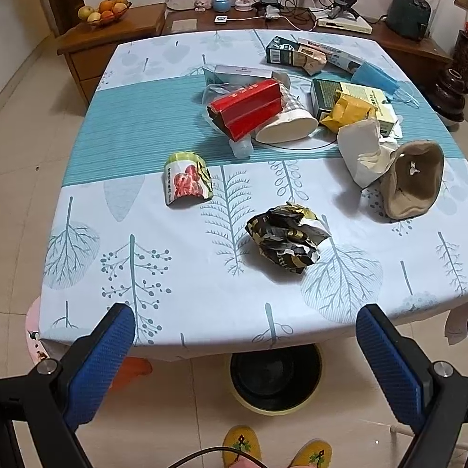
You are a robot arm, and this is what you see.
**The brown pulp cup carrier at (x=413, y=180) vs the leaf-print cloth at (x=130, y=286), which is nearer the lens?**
The leaf-print cloth is closer.

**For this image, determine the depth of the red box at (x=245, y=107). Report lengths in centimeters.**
That's 32.2 cm.

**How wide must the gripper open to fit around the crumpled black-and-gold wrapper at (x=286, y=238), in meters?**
Roughly 0.072 m.

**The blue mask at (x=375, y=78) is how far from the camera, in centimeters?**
It's about 42.7 cm away.

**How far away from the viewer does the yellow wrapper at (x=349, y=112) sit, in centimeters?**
Estimated at 36.5 cm.

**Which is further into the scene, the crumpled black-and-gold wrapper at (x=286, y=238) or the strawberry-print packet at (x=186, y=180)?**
The strawberry-print packet is more distant.

